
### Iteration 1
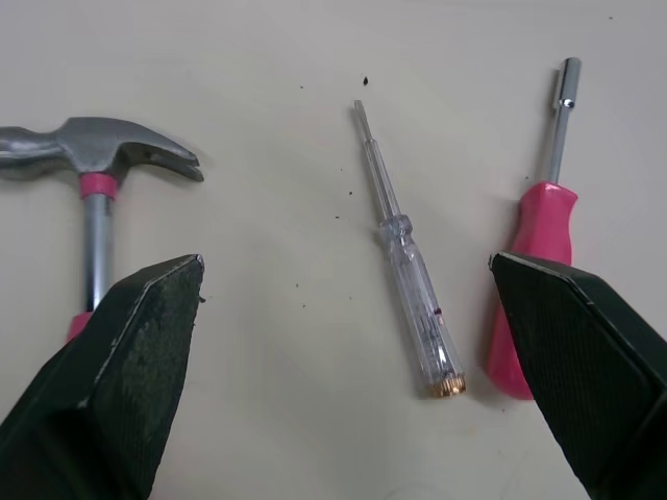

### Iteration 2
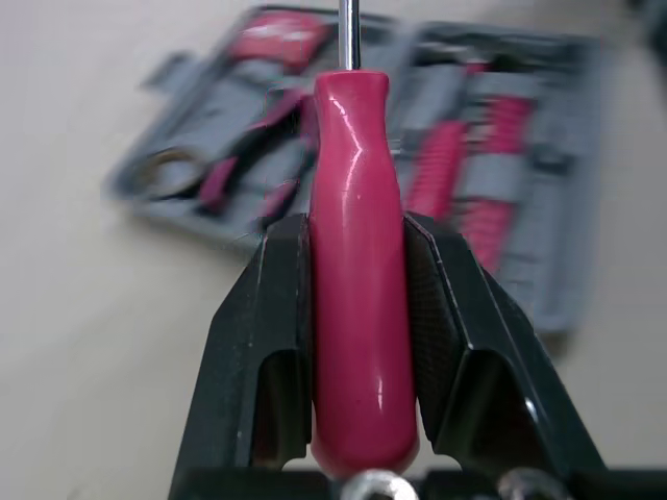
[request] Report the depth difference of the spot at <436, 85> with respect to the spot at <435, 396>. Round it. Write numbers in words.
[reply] nineteen centimetres
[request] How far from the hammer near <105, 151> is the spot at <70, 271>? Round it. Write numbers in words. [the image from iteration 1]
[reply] five centimetres
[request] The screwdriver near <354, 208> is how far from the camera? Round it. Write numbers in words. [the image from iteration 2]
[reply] eight centimetres
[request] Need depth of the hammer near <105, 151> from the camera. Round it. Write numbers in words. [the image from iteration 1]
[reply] sixteen centimetres
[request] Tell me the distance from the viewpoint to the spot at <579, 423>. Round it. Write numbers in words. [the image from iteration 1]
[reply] seven centimetres
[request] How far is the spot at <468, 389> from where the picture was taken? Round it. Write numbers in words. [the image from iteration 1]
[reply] fourteen centimetres
